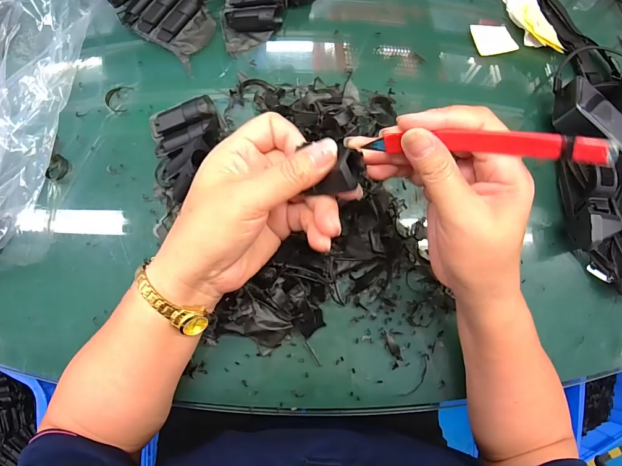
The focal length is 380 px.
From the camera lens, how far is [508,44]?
0.370 m

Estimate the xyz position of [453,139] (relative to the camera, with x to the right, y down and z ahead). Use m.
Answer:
(0.080, -0.051, 0.196)

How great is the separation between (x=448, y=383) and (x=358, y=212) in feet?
0.595

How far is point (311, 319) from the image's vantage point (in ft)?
1.037

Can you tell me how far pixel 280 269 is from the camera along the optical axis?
0.306 meters

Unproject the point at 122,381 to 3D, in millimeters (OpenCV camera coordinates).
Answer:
(-129, 106, 228)

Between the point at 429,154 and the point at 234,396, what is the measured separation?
0.255 m

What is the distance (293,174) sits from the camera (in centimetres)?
21.3

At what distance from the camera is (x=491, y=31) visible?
375 millimetres

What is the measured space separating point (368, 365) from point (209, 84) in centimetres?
31.2

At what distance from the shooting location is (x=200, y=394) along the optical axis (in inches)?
12.20

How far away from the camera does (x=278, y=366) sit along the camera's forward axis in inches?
12.50

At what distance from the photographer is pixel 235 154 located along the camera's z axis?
0.227 m

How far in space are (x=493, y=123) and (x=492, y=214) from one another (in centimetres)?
5.0

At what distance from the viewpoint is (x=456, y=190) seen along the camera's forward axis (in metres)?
0.195

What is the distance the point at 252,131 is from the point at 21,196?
0.286 m

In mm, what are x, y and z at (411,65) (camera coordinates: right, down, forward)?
(214, -339, 706)
